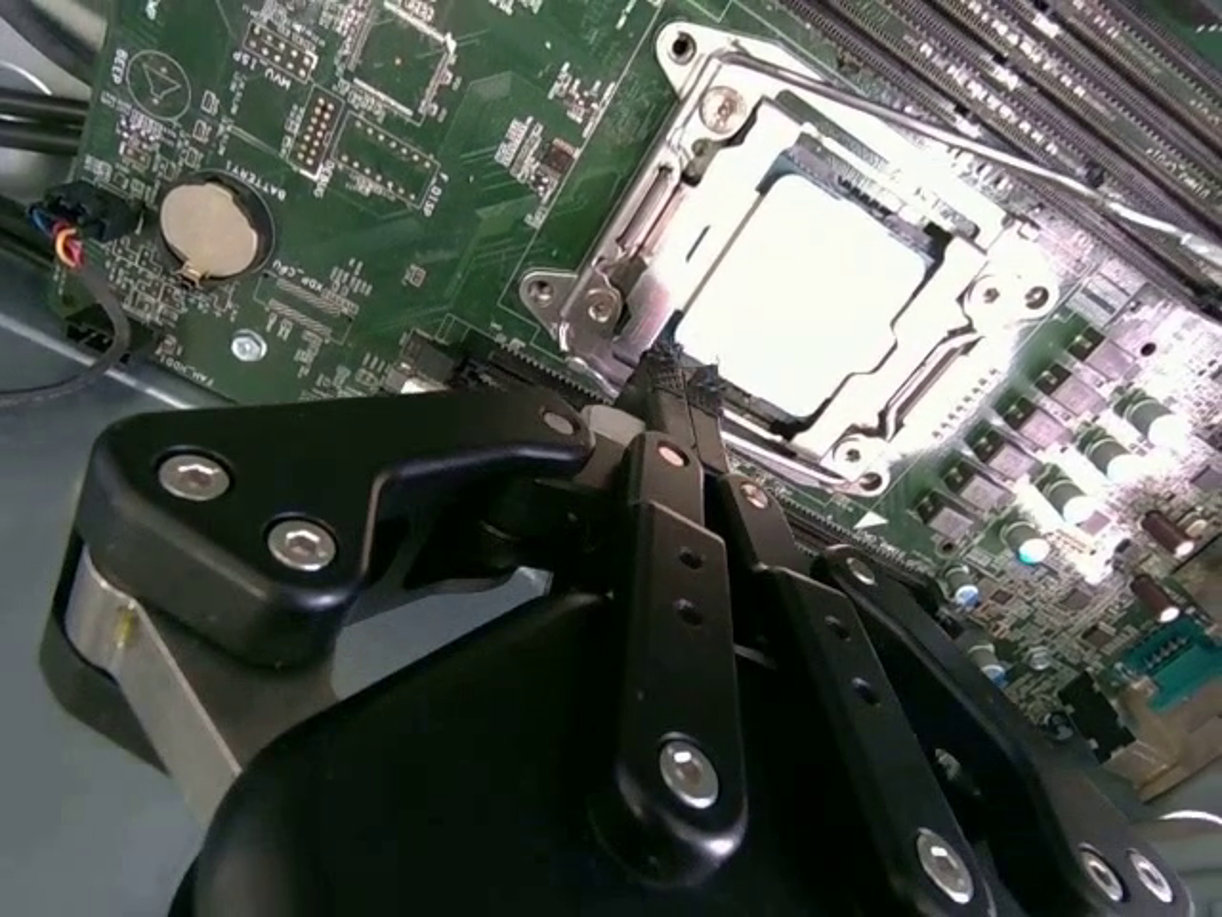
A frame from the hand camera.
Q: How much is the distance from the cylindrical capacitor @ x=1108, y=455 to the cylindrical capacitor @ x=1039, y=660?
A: 7.0 centimetres
